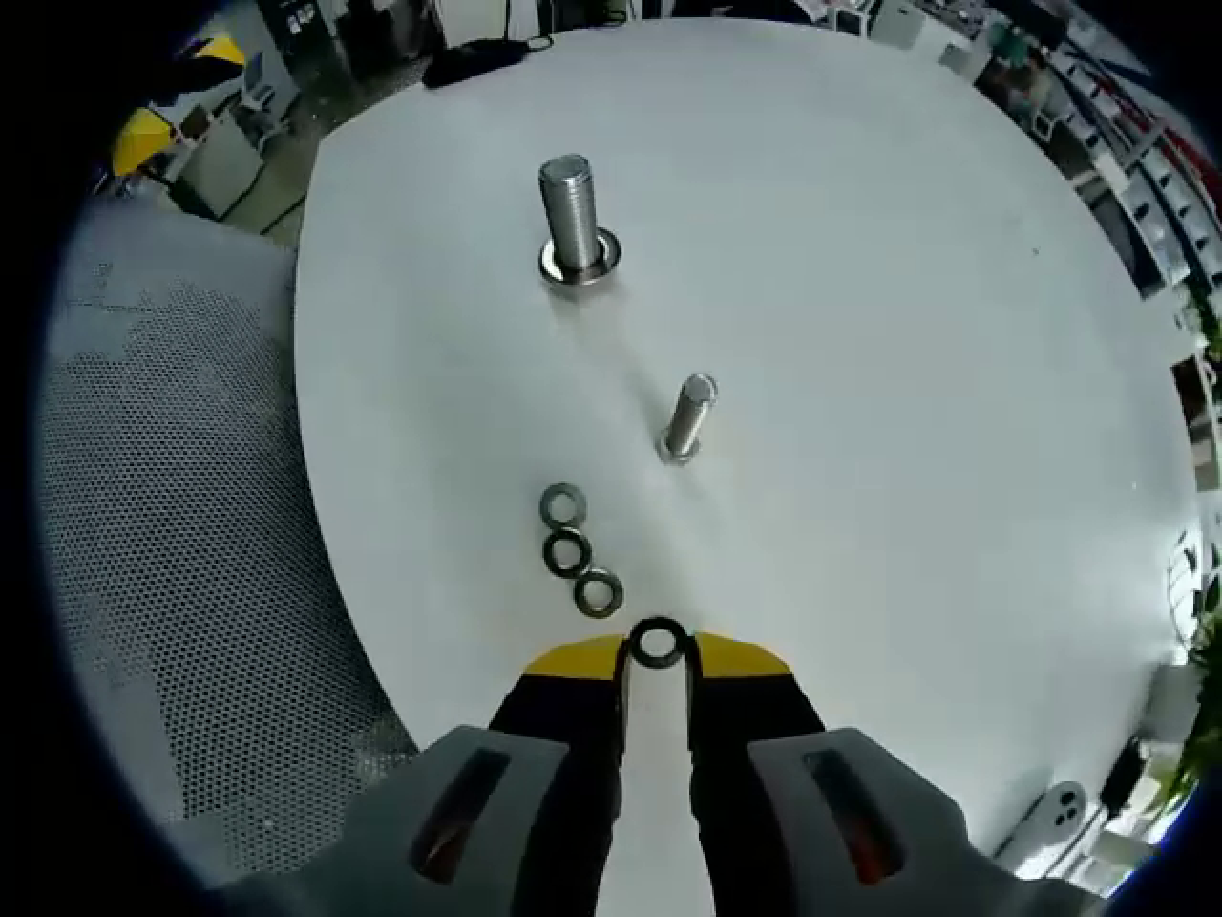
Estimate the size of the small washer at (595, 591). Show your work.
Real size ≈ 1.8 cm
Endpoints: (580, 576), (614, 610)
Apparent size = sqrt((614 - 580)^2 + (610 - 576)^2) = 48 px
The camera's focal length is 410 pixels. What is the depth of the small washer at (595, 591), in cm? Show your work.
Depth = focal length * real size / apparent size = 410 * 1.8 / 48 = 15.4 cm
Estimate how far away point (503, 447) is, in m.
0.160
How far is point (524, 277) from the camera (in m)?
0.176
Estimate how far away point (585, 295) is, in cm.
17.5
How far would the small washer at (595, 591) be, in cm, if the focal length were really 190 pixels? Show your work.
Depth = focal length * real size / apparent size = 190 * 1.8 / 48 = 7.1 cm
